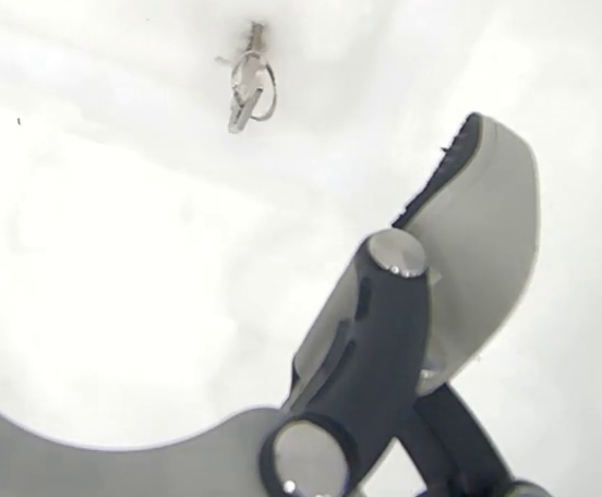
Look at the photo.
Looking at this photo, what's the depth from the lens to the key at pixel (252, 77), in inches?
approx. 6.5 inches
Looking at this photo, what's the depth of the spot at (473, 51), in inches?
approx. 7.9 inches
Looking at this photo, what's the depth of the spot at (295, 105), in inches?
approx. 6.7 inches
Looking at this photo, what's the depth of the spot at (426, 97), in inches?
approx. 8.2 inches
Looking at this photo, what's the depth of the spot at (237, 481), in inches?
approx. 2.6 inches
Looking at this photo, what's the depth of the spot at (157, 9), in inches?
approx. 6.0 inches
